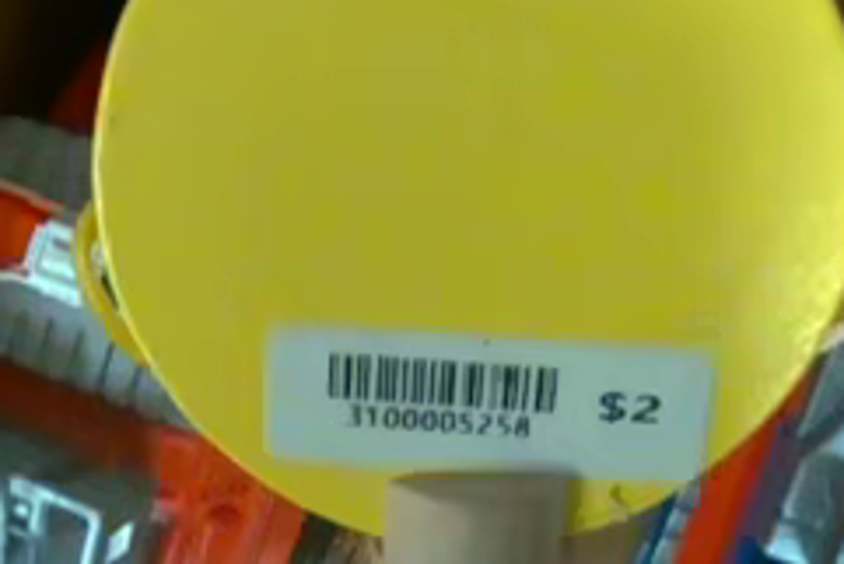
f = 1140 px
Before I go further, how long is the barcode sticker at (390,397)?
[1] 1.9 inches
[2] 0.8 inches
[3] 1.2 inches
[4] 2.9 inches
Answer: 3
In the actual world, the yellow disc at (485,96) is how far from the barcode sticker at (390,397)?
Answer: 0.9 inches
